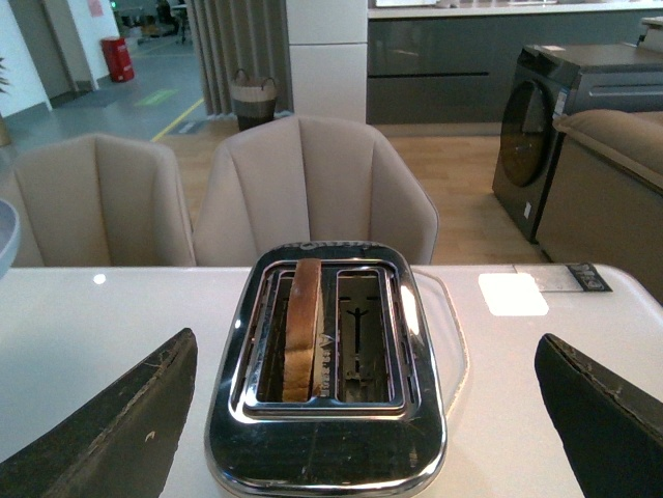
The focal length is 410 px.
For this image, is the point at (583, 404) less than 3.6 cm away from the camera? no
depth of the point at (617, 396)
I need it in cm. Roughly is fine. 8 cm
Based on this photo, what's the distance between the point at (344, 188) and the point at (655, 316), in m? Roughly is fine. 0.59 m
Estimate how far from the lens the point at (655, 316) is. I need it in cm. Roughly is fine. 60 cm
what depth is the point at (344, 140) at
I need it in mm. 883 mm
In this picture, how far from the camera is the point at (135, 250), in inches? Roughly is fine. 33 in
